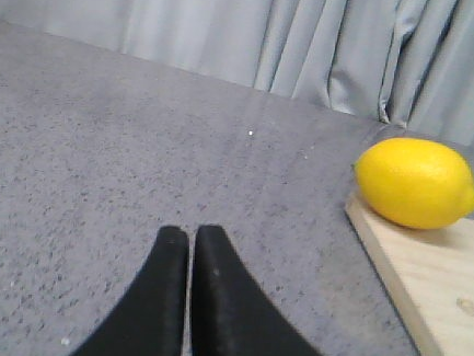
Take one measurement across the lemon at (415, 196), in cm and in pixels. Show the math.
Physical size ≈ 6.6 cm
Endpoints: (415, 139), (415, 228)
Size in the image = 228 - 139 = 89 px
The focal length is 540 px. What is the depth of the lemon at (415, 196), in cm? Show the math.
Distance from the camera = focal length × physical size / size in the image = 540 × 6.6 / 89 = 40.0 cm
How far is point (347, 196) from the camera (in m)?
0.499
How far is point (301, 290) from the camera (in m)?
0.337
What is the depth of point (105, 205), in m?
0.372
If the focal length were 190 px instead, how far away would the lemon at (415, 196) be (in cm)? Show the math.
Distance from the camera = focal length × physical size / size in the image = 190 × 6.6 / 89 = 14.1 cm
